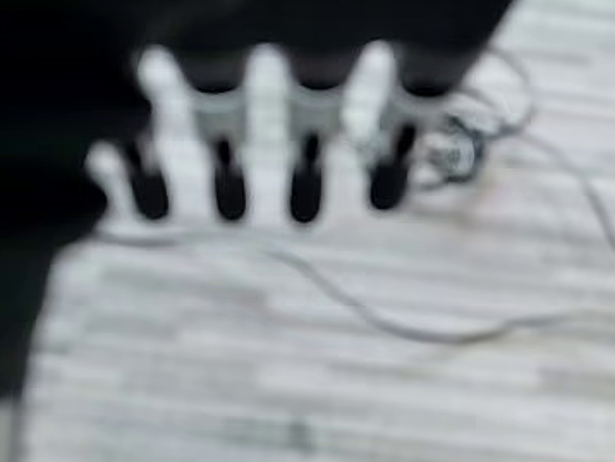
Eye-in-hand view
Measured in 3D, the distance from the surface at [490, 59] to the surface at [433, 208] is 30.9 centimeters.
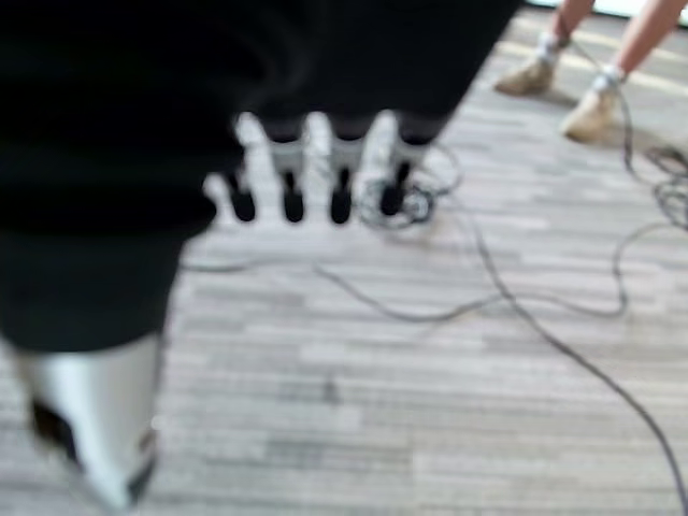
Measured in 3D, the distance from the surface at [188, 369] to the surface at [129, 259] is 36.6 centimeters.
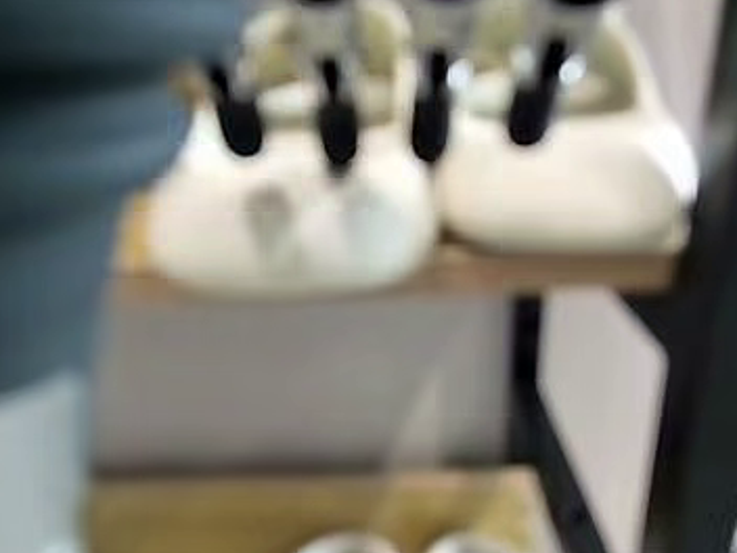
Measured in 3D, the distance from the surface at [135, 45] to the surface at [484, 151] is 17.2 centimeters.
